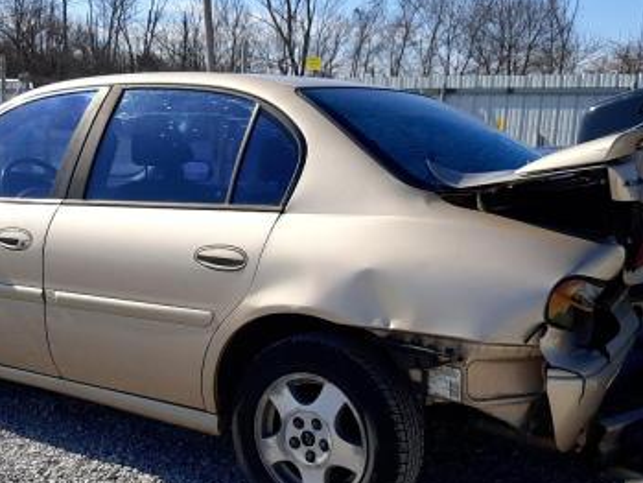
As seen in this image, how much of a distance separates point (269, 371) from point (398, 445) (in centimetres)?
54

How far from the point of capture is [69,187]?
4007 mm

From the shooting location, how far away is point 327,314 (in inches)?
124

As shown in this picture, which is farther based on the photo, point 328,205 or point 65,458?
point 65,458

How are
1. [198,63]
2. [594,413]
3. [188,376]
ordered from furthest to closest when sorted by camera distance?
[198,63] > [188,376] > [594,413]

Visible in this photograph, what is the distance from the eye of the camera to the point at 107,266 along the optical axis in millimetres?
3729

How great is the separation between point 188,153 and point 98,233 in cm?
48

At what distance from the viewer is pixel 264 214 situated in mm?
3441

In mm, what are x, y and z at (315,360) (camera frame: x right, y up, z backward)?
(-19, -397, -3198)

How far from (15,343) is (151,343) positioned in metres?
0.83

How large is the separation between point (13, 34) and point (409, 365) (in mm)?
58991

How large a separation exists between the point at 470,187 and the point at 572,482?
4.81 feet

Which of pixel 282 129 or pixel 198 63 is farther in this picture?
pixel 198 63

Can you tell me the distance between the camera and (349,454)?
3.21 metres

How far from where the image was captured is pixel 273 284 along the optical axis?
329 centimetres

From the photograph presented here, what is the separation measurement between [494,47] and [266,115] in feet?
180

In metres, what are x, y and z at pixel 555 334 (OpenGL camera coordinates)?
(0.70, -0.28, -2.90)

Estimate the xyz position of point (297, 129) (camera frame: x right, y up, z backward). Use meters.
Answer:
(-0.09, 0.40, -3.52)

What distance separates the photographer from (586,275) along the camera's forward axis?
114 inches

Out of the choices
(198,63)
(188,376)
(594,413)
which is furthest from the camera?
(198,63)

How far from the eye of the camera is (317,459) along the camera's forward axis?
3282 mm

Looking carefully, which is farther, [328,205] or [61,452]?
[61,452]

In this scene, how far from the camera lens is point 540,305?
9.42 ft
